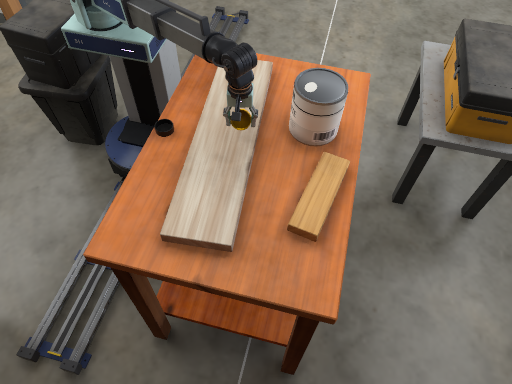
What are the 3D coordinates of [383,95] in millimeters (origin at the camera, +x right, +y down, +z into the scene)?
(883, -668, 2784)

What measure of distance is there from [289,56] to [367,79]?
1584mm

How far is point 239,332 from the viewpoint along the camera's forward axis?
163.3 centimetres

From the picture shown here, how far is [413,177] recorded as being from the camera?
6.758 feet

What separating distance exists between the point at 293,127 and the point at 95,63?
1.412 m

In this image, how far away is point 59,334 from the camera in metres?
1.779

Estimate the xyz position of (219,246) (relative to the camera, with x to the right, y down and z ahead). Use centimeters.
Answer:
(-9.9, 14.8, 109.1)

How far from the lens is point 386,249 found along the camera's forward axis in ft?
6.861

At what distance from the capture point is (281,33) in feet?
10.432

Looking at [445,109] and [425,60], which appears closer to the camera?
[445,109]

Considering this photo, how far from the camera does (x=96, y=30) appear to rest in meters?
1.513

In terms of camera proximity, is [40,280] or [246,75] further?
[40,280]

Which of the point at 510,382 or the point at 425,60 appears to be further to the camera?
the point at 425,60

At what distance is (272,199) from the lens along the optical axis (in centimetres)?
121.4

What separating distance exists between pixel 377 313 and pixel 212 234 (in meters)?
1.151

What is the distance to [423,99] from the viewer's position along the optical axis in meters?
1.937

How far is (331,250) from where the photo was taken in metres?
1.119

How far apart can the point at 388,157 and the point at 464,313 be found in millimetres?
978

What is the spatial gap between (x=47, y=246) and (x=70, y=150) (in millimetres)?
651

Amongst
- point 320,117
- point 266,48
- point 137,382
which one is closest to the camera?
point 320,117

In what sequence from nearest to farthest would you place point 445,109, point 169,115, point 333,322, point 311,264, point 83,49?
point 333,322
point 311,264
point 169,115
point 83,49
point 445,109

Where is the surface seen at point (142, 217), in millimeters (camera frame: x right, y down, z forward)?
(-329, 74, 1167)

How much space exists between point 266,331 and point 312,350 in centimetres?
29.4
